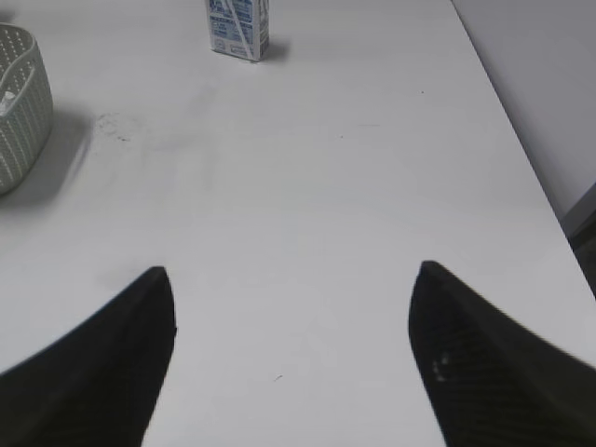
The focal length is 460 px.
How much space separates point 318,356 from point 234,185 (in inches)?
7.03

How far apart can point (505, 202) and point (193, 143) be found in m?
0.305

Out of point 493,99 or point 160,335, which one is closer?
point 160,335

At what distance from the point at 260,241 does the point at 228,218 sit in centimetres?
3.8

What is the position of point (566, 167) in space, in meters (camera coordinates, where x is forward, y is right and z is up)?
(0.454, 0.262, 0.039)

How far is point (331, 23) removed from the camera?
0.614m

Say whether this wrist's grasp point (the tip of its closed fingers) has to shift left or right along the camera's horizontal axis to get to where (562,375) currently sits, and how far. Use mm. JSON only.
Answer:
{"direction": "right", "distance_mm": 42}

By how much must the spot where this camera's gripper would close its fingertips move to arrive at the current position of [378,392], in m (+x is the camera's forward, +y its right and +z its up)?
(0.193, 0.055, -0.102)

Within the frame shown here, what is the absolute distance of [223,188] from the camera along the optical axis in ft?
1.400

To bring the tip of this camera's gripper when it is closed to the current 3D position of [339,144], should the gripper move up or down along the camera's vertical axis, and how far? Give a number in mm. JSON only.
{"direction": "up", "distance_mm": 89}

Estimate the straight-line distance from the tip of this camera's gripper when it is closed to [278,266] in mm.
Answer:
255

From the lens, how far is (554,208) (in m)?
0.461

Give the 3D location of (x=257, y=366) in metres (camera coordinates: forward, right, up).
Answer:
(0.324, -0.030, -0.113)

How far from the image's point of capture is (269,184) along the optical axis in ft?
1.415

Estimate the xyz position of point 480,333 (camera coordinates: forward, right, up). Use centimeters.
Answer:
(8.5, 3.3, -2.4)

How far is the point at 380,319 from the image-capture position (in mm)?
348

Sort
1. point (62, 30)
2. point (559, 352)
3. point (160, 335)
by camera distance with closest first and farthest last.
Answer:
1. point (559, 352)
2. point (160, 335)
3. point (62, 30)

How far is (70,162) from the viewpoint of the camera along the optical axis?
1.479 ft

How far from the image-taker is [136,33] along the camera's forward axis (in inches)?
23.48

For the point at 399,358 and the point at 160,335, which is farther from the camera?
the point at 399,358

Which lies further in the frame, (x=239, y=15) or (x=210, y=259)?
(x=239, y=15)

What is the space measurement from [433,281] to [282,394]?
0.237 metres

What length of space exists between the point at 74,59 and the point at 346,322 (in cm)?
46.4

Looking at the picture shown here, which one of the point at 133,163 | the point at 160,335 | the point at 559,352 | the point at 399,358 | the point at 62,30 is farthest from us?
the point at 62,30

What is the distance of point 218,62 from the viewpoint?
0.557 meters

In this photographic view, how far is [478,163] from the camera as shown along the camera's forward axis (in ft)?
1.472

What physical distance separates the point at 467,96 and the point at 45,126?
1.452 ft
